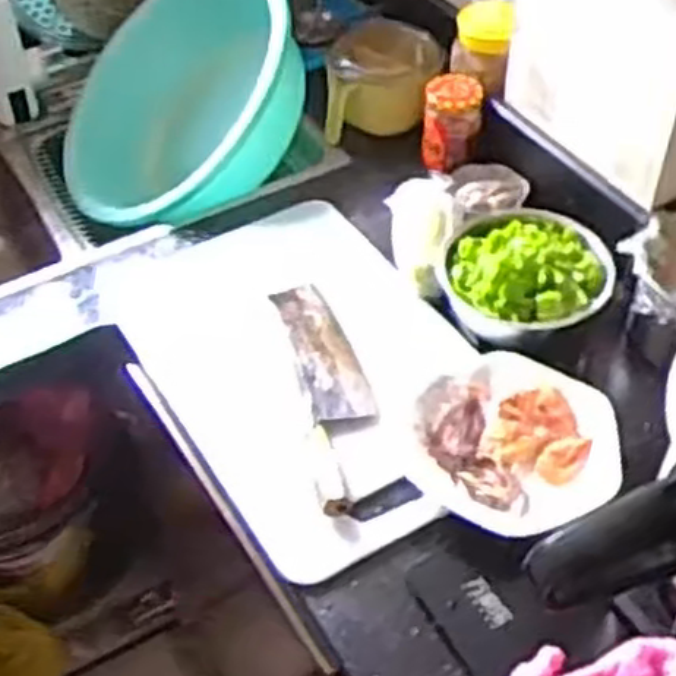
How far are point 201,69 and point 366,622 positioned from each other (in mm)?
855

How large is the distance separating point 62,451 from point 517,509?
0.73 metres

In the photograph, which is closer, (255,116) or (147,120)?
(255,116)

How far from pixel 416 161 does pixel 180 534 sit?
2.236ft

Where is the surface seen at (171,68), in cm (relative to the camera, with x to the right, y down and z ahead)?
(-23.1, -37.6, 141.2)

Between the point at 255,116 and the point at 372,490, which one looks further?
the point at 255,116

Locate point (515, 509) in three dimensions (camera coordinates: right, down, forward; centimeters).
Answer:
(15.4, 14.9, 91.0)

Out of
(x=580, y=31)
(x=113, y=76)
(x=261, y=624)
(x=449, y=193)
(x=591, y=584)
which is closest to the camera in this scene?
(x=591, y=584)

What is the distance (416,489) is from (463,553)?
76 mm

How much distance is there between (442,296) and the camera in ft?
3.59

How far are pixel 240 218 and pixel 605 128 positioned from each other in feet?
1.42

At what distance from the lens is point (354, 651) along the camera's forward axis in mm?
870

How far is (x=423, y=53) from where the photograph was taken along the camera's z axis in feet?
4.52

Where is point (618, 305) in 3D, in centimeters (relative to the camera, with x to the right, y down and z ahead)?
(30.0, -3.6, 112.4)

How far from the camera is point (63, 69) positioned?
1389 millimetres

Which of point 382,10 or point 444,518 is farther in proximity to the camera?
point 382,10

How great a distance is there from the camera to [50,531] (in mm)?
1473

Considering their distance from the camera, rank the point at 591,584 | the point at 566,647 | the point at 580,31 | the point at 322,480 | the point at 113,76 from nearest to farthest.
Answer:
1. the point at 591,584
2. the point at 566,647
3. the point at 322,480
4. the point at 580,31
5. the point at 113,76

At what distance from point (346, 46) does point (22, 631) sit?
906mm

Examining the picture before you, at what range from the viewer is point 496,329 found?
104.4 centimetres

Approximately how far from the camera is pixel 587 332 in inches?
44.17

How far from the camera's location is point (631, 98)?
42.10 inches

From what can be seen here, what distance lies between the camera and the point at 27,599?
1.51 meters
